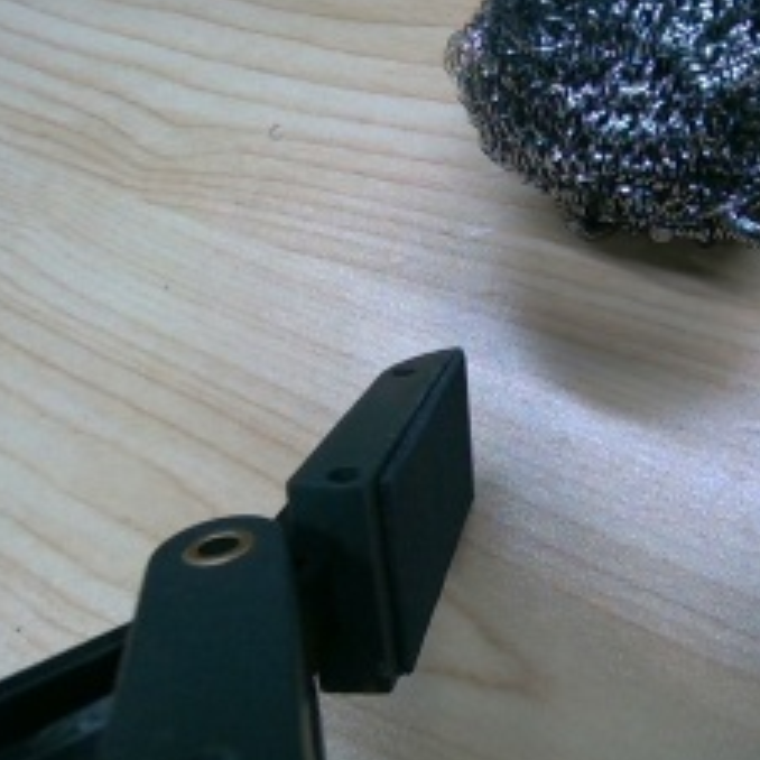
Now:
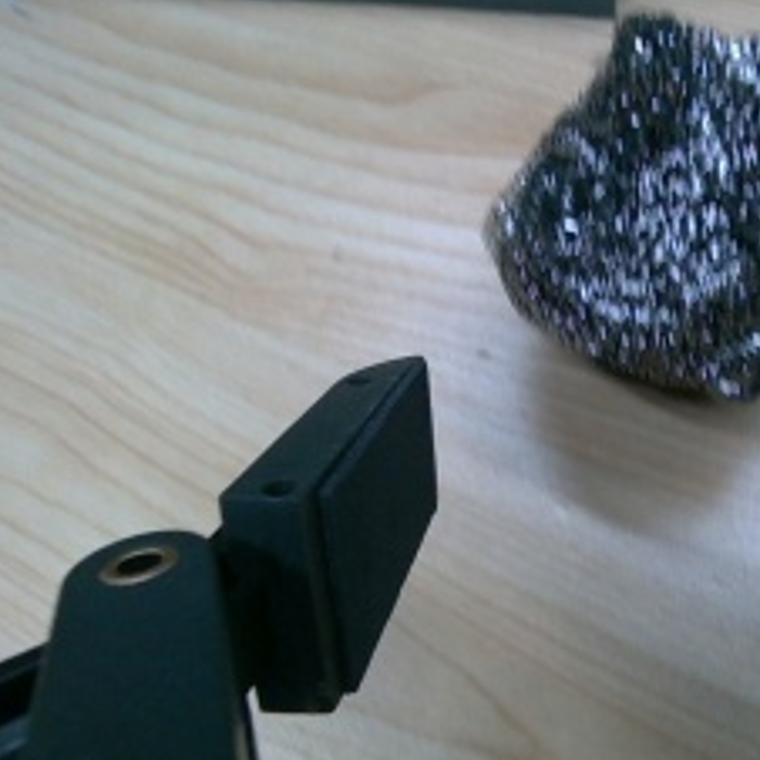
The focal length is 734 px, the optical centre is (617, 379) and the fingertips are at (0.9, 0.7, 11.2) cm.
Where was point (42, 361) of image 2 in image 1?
out of view
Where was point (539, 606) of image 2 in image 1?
[528, 509]
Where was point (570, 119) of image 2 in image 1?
out of view
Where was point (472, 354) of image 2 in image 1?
[438, 233]
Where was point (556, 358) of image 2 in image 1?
[537, 233]
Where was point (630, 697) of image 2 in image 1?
[636, 607]
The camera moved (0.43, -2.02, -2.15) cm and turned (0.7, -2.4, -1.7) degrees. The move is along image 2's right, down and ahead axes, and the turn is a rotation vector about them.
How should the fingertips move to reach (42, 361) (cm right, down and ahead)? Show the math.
Same point in image 1: out of view, so can't triangulate
Depth ≈ 15.5 cm
Right of the camera ≈ -12.3 cm
Down from the camera ≈ -0.4 cm
From the fingertips = (right, down, depth) - fingertips = (-12.3, -0.4, 15.5) - (0.9, 0.7, 11.2) = (-13.2, -1.1, 4.3) cm
Would closing now pinch that exact spot? no
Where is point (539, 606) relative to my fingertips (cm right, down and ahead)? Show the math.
Same point in image 1: (528, 509)
Lens distortion: small
Corrected for the turn = (528, 509) rotated by (-0.7, 2.4, 1.7) degrees = (555, 515)
Shift in y = 515 - 606 = -91 px
Pixels from centre = 515 - 379 = 136 px
Depth = (focal length · move down - pixels from centre · move ahead) / shift = (734 · (-2.02) - 136 · (-2.15)) / (-91) = (-1482.68 - (-292.4)) / (-91) = -1190.28 / (-91) = 13.1 cm
Right of the camera = (x - centre x) · depth / focal length = (539 - 617) · 13.1 / 734 = -1.4 cm
Down from the camera = (y - centre y) · depth / focal length = (606 - 379) · 13.1 / 734 = 4.1 cm
From the fingertips = (right, down, depth) - fingertips = (-1.4, 4.1, 13.1) - (0.9, 0.7, 11.2) = (-2.3, 3.4, 1.9) cm
Would closing now pinch that exact spot? no
